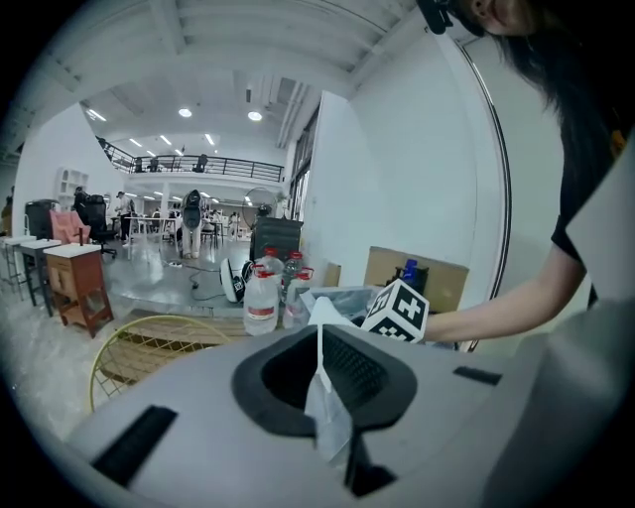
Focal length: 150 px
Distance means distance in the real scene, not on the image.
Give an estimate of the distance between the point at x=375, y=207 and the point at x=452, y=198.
About 20.2 inches.
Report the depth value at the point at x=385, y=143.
About 33.6 inches.
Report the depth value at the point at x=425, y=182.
About 24.2 inches.
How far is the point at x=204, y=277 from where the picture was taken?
About 68.4 inches.
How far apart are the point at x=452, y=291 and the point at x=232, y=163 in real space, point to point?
About 303.0 inches.
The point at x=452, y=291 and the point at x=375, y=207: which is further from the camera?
The point at x=375, y=207.
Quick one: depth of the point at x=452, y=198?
About 19.2 inches.
